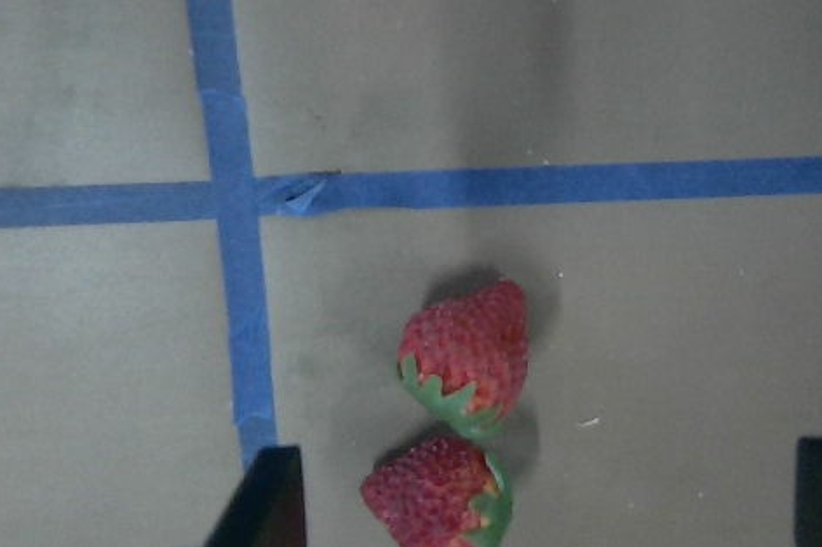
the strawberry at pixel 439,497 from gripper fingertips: 5.0cm
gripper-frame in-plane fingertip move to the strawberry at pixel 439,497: 2.3cm left and 2.7cm down
